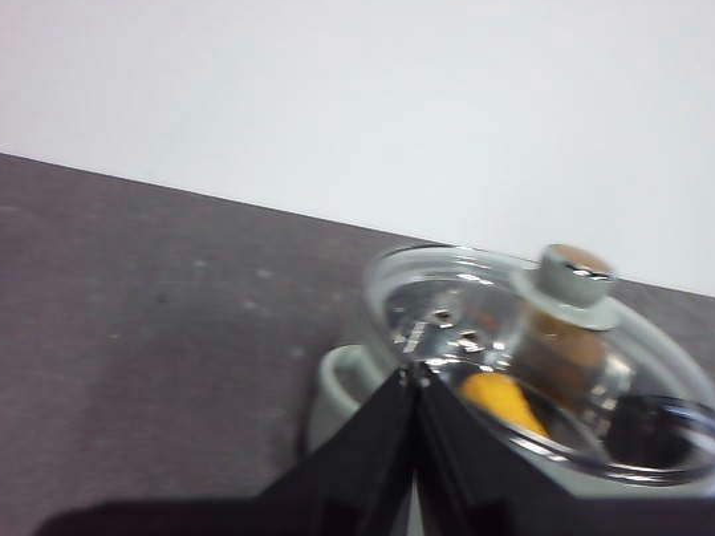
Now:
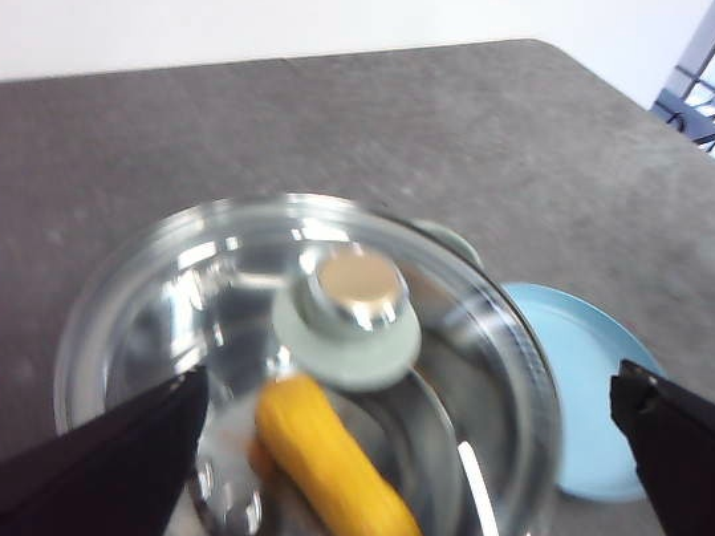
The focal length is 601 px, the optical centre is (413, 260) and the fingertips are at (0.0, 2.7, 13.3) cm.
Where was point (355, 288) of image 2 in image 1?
[577, 258]
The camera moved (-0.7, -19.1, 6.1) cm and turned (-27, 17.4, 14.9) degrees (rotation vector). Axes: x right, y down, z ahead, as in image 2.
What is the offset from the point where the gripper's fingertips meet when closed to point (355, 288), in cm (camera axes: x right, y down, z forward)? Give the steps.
In image 1: (577, 258)
Lens distortion: small
With the camera's turn undone = (577, 258) rotated by (27, -17.4, -14.9) degrees = (351, -66)
Disparity in y = -66 − 288 = -354 px
Pixels from centre = -66 − 260 = -326 px
Depth = (focal length × move down − pixels from centre × move ahead) / disparity = (601 × (-19.1) − (-326) × 6.1) / (-354) = (-11479.1 − (-1988.6)) / (-354) = -9490.5 / (-354) = 26.8 cm
Right of the camera = (x − centre x) × depth / focal length = (355 − 413) × 26.8 / 601 = -2.6 cm
Down from the camera = (y − centre y) × depth / focal length = (288 − 260) × 26.8 / 601 = 1.2 cm
Offset = (right, down, depth) − fingertips = (-2.6, 1.2, 26.8) − (0.0, 2.7, 13.3) = (-2.6, -1.5, 13.5) cm
Between the fingers? no
